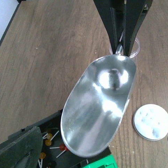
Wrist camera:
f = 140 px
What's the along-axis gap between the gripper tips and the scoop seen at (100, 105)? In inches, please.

1.8 in forward.

